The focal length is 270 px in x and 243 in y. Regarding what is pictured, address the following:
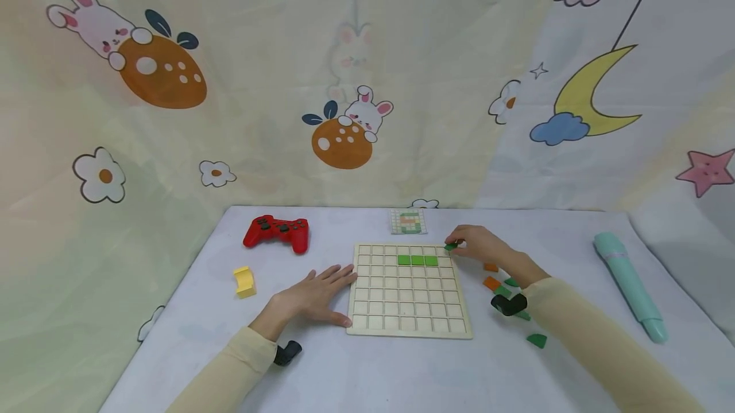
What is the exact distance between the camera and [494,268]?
0.564 m

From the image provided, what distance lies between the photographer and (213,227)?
2.208 ft

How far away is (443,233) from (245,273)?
0.452 metres

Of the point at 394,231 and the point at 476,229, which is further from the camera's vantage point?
the point at 394,231

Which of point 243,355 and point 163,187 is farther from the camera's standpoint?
point 163,187

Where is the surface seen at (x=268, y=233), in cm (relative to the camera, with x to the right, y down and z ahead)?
(-22.1, 6.9, 60.8)

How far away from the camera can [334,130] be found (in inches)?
21.89

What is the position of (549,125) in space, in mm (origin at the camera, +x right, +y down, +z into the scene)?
(359, -175, 525)

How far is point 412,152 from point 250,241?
426 millimetres

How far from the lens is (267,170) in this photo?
2.118 ft

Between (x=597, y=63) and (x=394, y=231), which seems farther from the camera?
(x=394, y=231)

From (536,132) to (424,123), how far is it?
9.13 inches

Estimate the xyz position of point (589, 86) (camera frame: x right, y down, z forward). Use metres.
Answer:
(0.390, -0.232, 0.467)

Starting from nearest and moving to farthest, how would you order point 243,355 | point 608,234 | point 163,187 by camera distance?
1. point 243,355
2. point 163,187
3. point 608,234

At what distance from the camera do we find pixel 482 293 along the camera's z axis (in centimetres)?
51.8

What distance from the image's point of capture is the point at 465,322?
1.576 feet

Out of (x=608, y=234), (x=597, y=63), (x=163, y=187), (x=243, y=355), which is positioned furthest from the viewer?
(x=608, y=234)

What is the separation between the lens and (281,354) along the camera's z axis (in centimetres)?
41.2

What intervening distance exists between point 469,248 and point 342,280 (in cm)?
25.1

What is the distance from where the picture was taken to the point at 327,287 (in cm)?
49.1

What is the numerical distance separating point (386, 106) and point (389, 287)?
1.278 ft

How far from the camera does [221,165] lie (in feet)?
2.077

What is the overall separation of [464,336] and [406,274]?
6.25 inches
